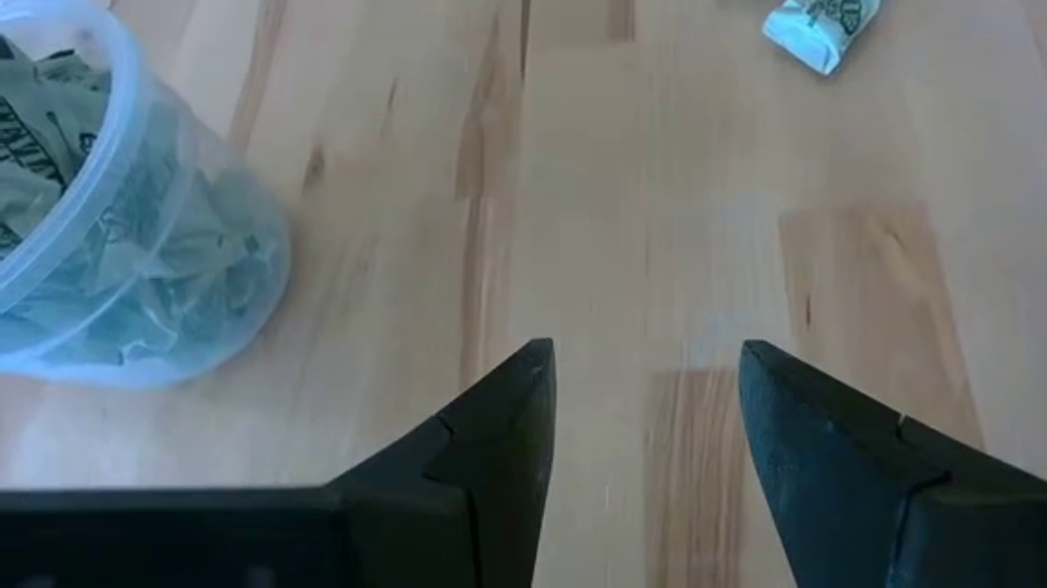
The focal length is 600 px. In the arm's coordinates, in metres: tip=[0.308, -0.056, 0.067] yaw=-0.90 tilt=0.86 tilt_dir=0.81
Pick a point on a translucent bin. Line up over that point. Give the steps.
Translucent bin: at (144, 273)
Where the gripper would land: (669, 441)
Gap right in the picture ≈ -0.134 m
Gap up in the picture ≈ 0.037 m
Picture right, in the arm's axes = (cos(yaw), sin(yaw)) = (cos(-0.90), sin(-0.90)) = (0.622, -0.783)
Picture up, in the arm's axes = (-sin(yaw), cos(yaw)) = (0.783, 0.622)
Move = gap right × picture right + gap up × picture up = -0.134 × (0.622, -0.783) + 0.037 × (0.783, 0.622) = (-0.054, 0.128) m
Goal = tip + move = (0.308, -0.056) + (-0.054, 0.128) = (0.254, 0.072) m
Length of the move = √((-0.054)² + 0.128²) = 0.139 m
Lined up before moving (within 0.02 m)? 0.139 ≥ 0.02, so no
